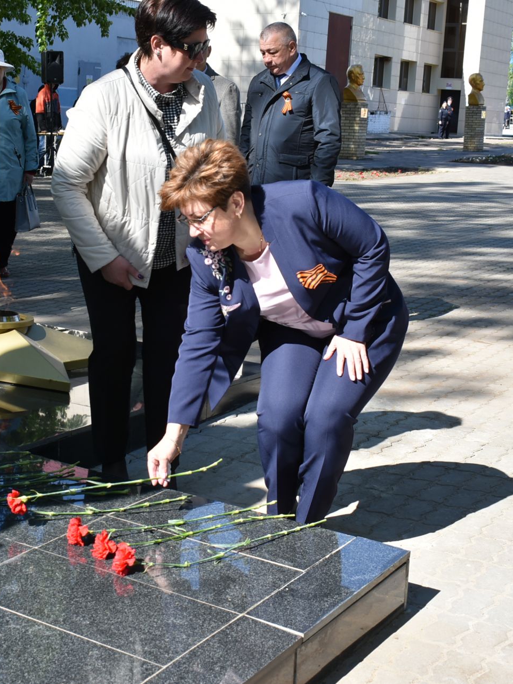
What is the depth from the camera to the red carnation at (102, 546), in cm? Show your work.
Edges: (103, 530), (103, 559)
Real span across the view ≈ 9.3 cm
Span in pixels = 559 − 530 = 29 px
Focal length ≈ 1030 px
Distance from the camera = focal length × real span / span in pixels = 1030 × 9.3 / 29 = 330.3 cm
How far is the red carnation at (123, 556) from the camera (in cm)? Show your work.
Edges: (128, 543), (119, 574)
Real span across the view ≈ 9.7 cm
Span in pixels = √((128 − 119)² + (574 − 543)²) = 32 px
Distance from the camera = focal length × real span / span in pixels = 1030 × 9.7 / 32 = 312.2 cm
